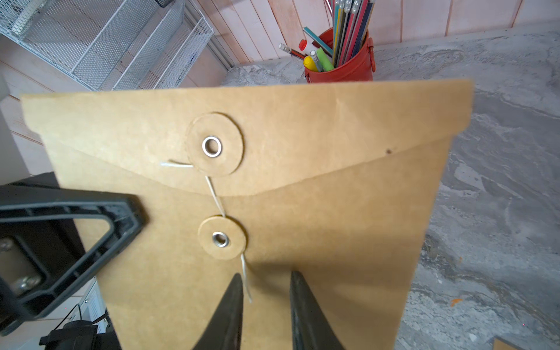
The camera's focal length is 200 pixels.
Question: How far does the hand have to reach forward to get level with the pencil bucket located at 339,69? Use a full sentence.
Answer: The forward distance from the fingertips along the approach axis to the pencil bucket located at 339,69 is 248 millimetres.

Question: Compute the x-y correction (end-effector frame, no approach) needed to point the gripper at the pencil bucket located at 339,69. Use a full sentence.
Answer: The lateral and vertical move bringing the gripper in line with the pencil bucket located at 339,69 is 98 millimetres right and 86 millimetres up.

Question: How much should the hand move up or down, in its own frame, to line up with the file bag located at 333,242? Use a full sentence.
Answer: The up/down offset of the file bag located at 333,242 from the tool axis, in the tool frame, is 26 millimetres up.

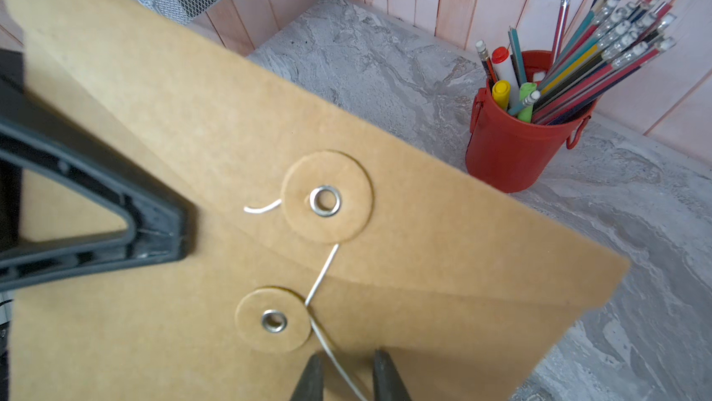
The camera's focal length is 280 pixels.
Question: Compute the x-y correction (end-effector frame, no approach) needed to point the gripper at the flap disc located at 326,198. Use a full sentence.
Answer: The lateral and vertical move bringing the gripper in line with the flap disc located at 326,198 is 7 millimetres left and 57 millimetres up.

